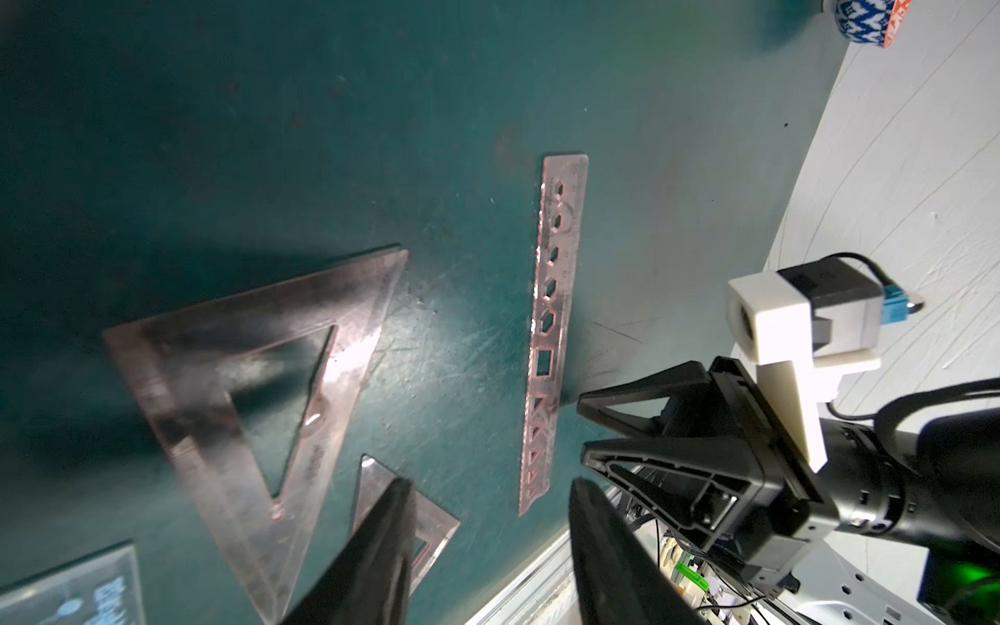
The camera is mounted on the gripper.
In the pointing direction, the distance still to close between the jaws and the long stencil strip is 9.9 cm.
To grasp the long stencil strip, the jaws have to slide right.
